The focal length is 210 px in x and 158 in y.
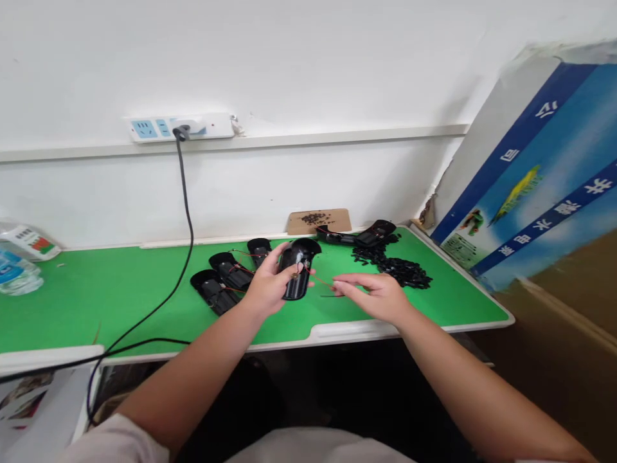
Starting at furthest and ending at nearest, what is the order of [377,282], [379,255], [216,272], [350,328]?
[379,255] > [216,272] > [350,328] > [377,282]

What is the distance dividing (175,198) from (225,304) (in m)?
0.349

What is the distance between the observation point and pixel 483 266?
1.622 ft

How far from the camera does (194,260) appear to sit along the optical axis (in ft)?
1.654

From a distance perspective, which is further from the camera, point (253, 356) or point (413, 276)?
point (253, 356)

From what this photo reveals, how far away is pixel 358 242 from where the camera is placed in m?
0.554

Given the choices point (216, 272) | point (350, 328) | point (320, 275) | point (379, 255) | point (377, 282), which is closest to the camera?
point (377, 282)

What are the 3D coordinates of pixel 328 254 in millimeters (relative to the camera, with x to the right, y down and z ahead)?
(48, 80, 546)

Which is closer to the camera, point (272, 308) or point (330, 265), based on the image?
point (272, 308)

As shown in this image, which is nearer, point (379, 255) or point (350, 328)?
point (350, 328)

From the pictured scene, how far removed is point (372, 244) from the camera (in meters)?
0.563

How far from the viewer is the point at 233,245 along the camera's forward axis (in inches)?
22.10

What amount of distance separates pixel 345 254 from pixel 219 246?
13.53 inches

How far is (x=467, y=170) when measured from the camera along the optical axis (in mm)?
477

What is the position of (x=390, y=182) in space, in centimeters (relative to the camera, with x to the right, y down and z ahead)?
(21.0, -16.8, 57.6)

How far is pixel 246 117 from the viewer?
15.09 inches

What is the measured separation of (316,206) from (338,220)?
3.45 inches

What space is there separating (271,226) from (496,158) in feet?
1.626

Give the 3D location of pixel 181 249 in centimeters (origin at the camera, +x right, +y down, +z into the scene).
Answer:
(-35.6, 6.9, 54.1)

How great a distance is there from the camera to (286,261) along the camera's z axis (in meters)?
0.346

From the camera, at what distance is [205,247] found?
54.8cm

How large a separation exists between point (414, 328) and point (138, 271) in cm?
59.6

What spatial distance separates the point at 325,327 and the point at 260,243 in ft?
0.935
